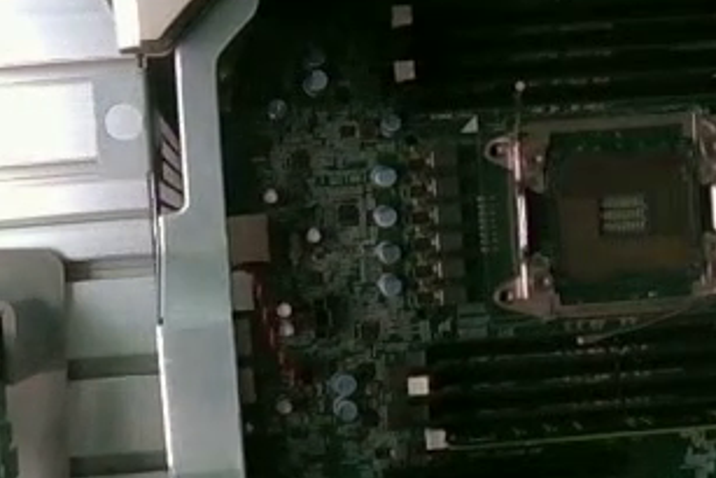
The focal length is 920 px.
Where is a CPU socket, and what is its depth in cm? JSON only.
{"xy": [619, 206], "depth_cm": 35.1}
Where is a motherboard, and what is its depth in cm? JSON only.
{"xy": [609, 269], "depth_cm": 35.1}
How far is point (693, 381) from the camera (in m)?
0.353
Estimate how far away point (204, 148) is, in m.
0.217
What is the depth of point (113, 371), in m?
0.372
